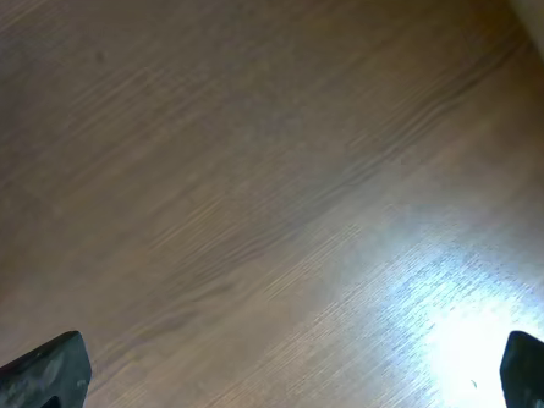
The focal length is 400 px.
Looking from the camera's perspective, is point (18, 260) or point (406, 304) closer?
point (18, 260)

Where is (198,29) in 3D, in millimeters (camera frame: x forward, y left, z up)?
(343, 62, 148)

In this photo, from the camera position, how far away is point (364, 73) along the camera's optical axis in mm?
357

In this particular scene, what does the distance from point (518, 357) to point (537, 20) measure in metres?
0.39

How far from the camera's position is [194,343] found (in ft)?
1.15

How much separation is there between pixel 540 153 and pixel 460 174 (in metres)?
0.09

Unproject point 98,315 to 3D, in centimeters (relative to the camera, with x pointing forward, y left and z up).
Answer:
(34.1, 14.5, -9.4)

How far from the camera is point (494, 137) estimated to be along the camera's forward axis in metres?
0.37

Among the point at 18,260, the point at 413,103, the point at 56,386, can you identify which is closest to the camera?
the point at 56,386

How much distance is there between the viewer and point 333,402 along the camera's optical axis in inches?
14.29

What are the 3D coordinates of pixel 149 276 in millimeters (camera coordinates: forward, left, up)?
(344, 103, -62)

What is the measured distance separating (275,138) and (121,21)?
0.16 meters

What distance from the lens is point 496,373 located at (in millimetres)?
378

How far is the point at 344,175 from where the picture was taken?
358mm

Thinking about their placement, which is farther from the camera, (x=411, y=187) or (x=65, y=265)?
(x=411, y=187)

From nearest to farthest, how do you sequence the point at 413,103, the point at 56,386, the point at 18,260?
the point at 56,386 < the point at 18,260 < the point at 413,103

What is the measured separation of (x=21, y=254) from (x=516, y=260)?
0.45m

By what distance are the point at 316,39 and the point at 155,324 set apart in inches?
11.25

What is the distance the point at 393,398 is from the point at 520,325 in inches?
5.86

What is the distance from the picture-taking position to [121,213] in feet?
1.12

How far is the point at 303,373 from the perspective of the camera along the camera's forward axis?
1.179 feet

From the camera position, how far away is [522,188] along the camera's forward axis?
375 mm

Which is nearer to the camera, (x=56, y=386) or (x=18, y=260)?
(x=56, y=386)
